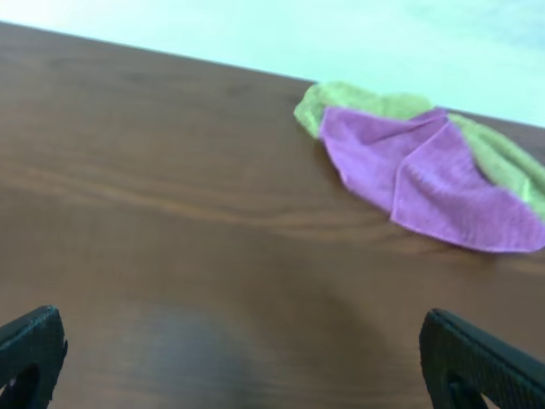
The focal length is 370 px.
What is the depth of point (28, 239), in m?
0.280
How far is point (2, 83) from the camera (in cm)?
43.4
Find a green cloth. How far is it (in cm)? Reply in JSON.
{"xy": [511, 169], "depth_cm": 42.2}
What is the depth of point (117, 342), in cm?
23.5
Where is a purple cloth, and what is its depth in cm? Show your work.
Position in the image: (403, 159)
Endpoints: (390, 217), (467, 148)
Size in the image = sqrt((467 - 390)**2 + (217 - 148)**2) = 103 px
Physical size ~ 11.0 cm
Distance from the camera = focal length * physical size / size in the image = 370 * 11.0 / 103 = 39.5 cm
